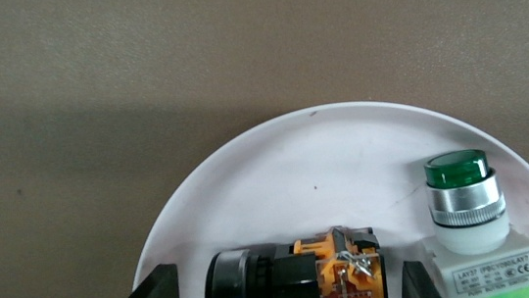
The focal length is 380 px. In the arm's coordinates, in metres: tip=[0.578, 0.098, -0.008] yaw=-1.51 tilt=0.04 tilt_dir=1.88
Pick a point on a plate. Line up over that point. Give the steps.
Plate: pixel (312, 170)
Where the gripper would land: (292, 271)
Offset right in the image ~ 0.010 m
Offset up in the image ~ 0.044 m
Image right, in the arm's axes = (cos(yaw), sin(yaw)) = (cos(-1.51), sin(-1.51)) = (0.061, -0.998)
Image up, in the arm's axes = (-sin(yaw), cos(yaw)) = (0.998, 0.061)
Move = offset right * image right + offset up * image up = 0.010 * (0.061, -0.998) + 0.044 * (0.998, 0.061) = (0.045, -0.007) m
Goal = tip + move = (0.578, 0.098) + (0.045, -0.007) = (0.623, 0.091) m
Distance to move = sqrt(0.045**2 + (-0.007)**2) = 0.046 m
Already lined up (within 0.02 m)? 0.046 >= 0.02, so no
